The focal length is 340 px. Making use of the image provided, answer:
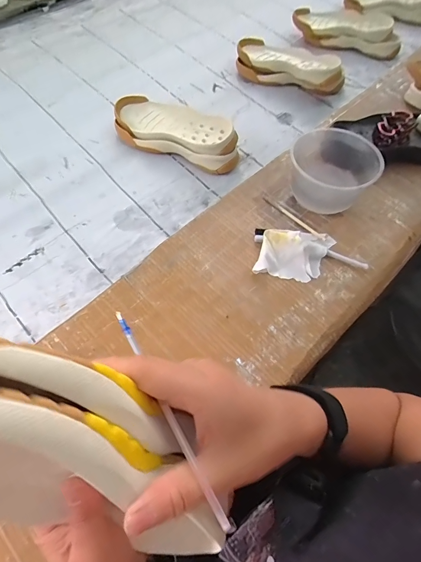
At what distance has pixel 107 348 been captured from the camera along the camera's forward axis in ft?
1.401

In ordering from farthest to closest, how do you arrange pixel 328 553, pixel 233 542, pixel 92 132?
pixel 92 132 → pixel 233 542 → pixel 328 553

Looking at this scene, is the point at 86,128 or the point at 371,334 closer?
the point at 86,128

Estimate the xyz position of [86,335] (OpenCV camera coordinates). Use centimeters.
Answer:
(-15.9, 7.0, 43.3)

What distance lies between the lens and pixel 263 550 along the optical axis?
247mm

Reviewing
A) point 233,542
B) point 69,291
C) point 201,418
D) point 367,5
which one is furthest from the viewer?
point 367,5

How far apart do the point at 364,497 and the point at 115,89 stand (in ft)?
2.906

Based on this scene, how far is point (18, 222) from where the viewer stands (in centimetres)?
56.3

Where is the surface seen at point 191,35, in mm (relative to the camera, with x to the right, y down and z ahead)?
(-52, -656, 907)

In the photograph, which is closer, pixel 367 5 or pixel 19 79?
pixel 19 79

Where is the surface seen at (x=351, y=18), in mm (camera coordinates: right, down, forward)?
(381, -709, 917)

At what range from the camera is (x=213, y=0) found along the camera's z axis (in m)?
1.053

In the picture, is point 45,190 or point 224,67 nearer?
point 45,190

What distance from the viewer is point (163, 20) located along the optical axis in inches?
37.73

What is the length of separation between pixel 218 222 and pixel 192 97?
417 millimetres

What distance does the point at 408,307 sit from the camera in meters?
1.227

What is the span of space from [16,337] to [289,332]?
37.2 centimetres

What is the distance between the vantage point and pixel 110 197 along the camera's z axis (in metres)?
0.609

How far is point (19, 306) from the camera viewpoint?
49.4cm

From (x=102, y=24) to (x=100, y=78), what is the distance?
255mm

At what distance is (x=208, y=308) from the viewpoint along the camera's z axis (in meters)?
0.462

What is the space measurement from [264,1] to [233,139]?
0.792 m

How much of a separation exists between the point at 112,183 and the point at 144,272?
23.4 cm
